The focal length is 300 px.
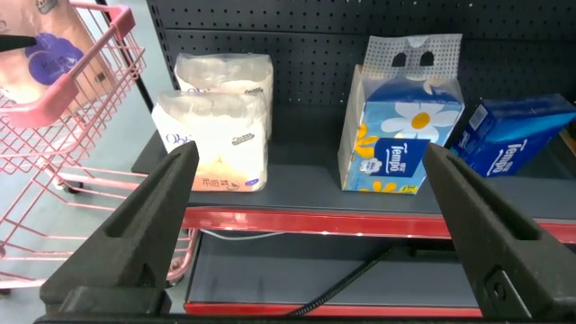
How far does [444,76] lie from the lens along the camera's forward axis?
1.342 ft

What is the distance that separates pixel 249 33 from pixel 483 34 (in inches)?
17.65

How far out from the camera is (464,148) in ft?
1.69

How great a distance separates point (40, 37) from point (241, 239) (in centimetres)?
66.3

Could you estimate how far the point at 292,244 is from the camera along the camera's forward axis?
0.89m

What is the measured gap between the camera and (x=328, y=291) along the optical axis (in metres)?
0.80

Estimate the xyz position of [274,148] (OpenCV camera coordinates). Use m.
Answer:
(-0.030, -0.027, 0.599)

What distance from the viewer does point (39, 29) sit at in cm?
44.5

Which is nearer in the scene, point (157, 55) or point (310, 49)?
point (310, 49)

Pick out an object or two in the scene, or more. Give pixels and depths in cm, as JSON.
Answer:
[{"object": "blue box", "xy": [508, 135], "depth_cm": 47.3}]

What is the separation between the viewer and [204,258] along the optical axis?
855mm

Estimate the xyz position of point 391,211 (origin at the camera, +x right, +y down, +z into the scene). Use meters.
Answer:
(0.175, 0.087, 0.508)

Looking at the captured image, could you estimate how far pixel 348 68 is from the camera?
622mm

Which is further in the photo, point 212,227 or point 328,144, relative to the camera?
point 328,144

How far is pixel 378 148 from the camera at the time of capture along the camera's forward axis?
0.44 metres

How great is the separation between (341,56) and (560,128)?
0.39 meters

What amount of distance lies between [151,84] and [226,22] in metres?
1.19

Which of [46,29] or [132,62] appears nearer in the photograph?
[46,29]
